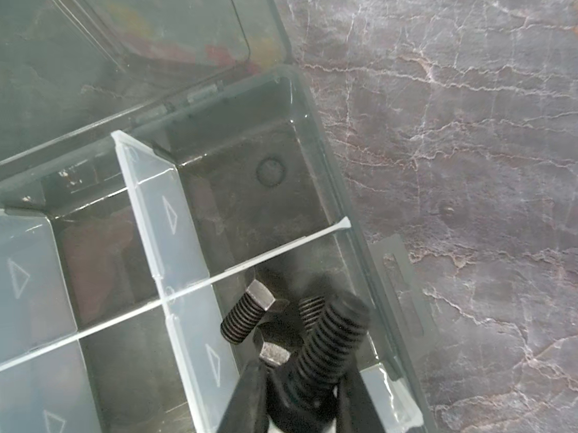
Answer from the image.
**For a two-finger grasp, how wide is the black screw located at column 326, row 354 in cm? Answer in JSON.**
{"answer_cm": 1.1}

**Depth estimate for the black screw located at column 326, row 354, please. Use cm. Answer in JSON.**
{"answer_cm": 8.1}

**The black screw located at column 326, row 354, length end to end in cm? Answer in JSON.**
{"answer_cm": 2.7}

